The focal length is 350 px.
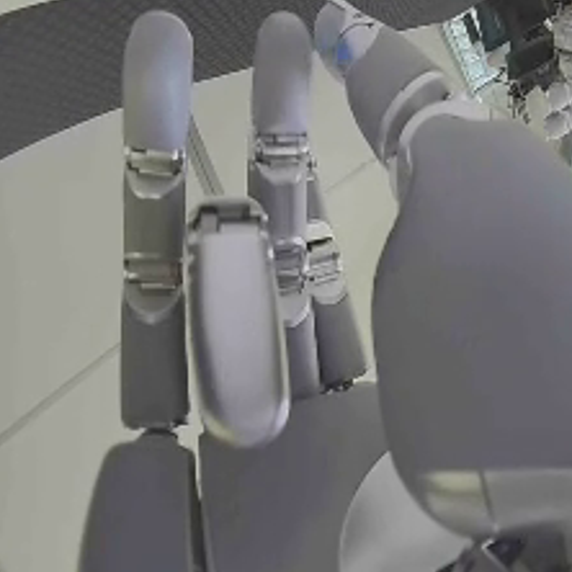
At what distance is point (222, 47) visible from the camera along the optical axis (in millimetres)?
263

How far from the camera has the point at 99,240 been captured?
3.304 feet

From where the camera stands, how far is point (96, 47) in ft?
0.591

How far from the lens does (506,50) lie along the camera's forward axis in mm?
1400

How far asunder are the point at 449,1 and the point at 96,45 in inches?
20.73

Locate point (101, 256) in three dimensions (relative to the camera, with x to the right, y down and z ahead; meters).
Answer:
(-0.559, -0.047, 1.014)

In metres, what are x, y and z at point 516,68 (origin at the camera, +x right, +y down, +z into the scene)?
(1.235, -0.922, 1.440)

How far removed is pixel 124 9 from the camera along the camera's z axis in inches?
6.44

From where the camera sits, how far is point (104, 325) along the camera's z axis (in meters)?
1.031

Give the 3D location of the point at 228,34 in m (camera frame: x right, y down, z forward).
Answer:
(-0.053, -0.154, 0.248)

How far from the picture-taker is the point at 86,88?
8.30 inches

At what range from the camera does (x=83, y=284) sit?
38.81 inches

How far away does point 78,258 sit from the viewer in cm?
97.2

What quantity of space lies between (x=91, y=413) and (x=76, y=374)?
107 mm
